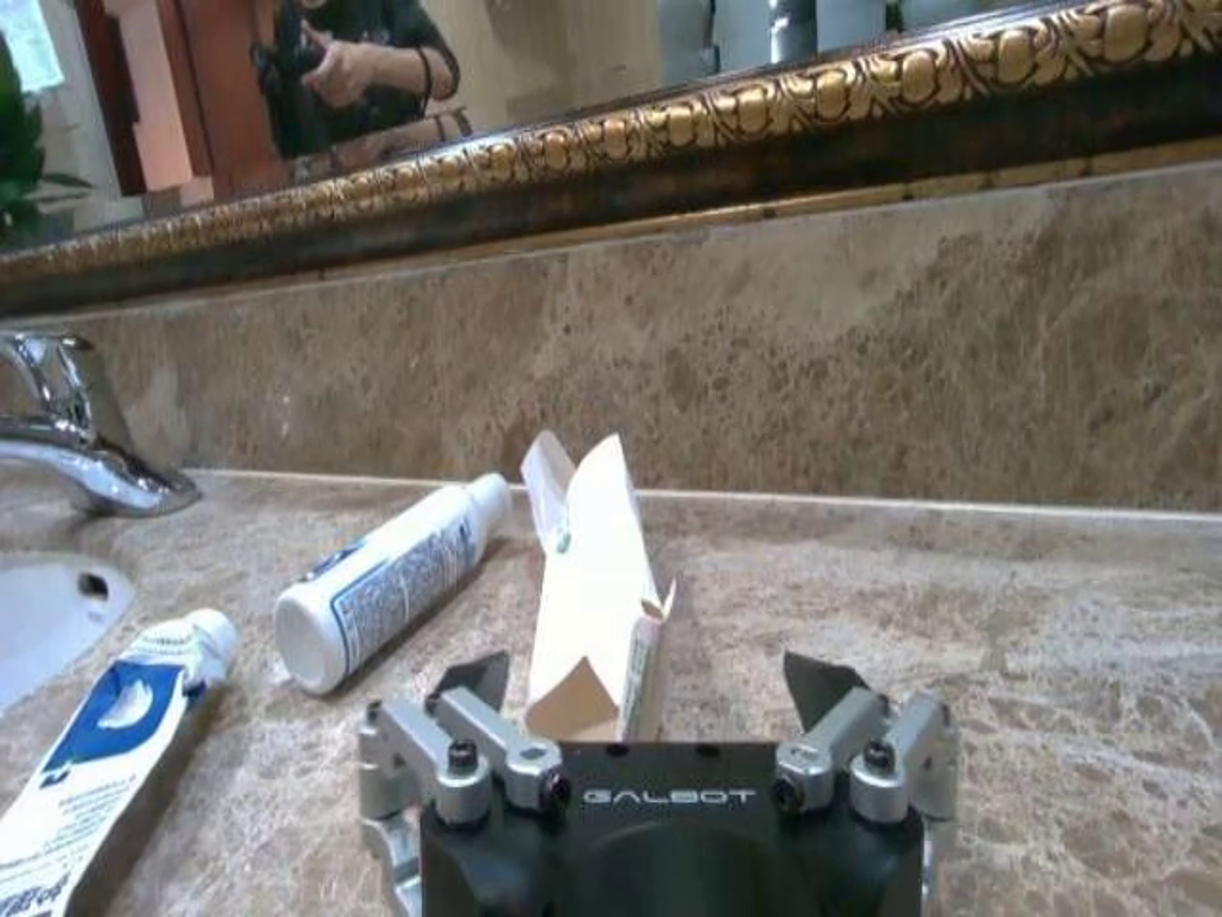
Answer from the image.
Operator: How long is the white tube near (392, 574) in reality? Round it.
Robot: 14 cm
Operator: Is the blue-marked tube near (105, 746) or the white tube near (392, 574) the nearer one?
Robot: the blue-marked tube
